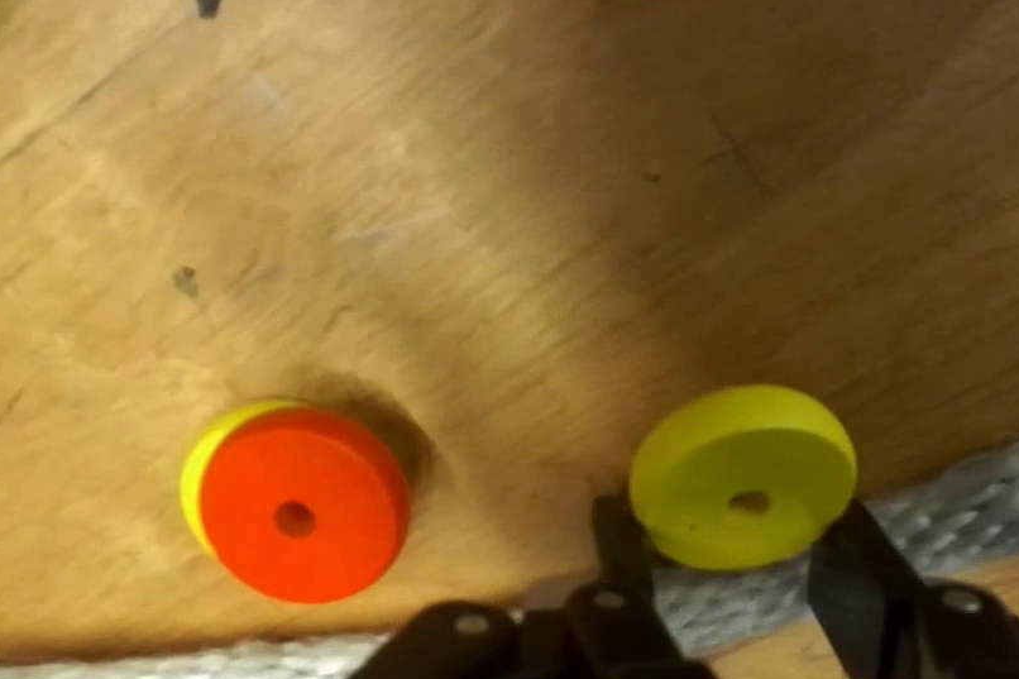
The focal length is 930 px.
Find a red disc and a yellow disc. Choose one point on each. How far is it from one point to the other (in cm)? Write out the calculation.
Red disc: pixel (306, 483), depth ≈ 15.9 cm
Yellow disc: pixel (744, 476), depth ≈ 15.1 cm
Gap in the image plane ≈ 7.3 cm
Depth gap = 15.9 − 15.1 = 0.8 cm
Straight-line distance = √(gap in the image plane² + depth gap²) = √(7.3² + 0.8²) = 7.3 cm
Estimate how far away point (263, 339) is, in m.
0.169
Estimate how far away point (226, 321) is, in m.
0.168
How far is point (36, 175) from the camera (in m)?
0.159
